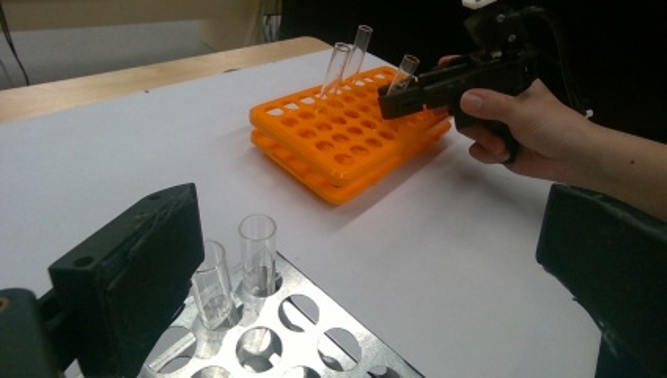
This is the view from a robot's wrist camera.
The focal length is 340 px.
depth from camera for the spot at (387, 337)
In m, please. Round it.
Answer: About 0.23 m
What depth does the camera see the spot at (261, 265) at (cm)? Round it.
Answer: About 15 cm
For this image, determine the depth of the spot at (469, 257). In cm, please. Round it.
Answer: About 30 cm
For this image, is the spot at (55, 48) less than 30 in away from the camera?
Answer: No
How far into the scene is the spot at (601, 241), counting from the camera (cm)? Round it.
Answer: About 7 cm
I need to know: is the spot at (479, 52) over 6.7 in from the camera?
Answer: Yes
